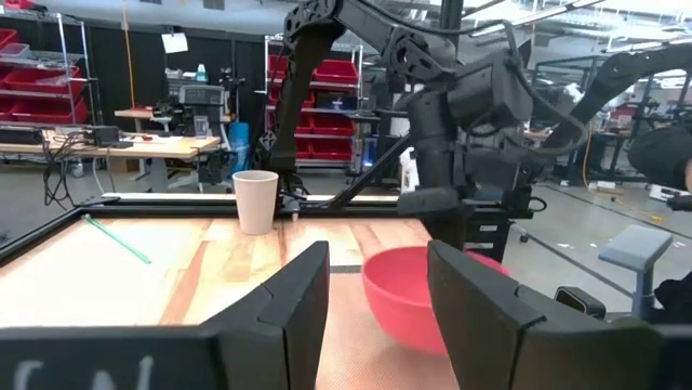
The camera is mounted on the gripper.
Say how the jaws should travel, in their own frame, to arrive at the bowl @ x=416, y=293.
6.8 cm to the right, then 18.8 cm down, then 25.1 cm forward

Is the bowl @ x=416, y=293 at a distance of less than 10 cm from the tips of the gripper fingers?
No

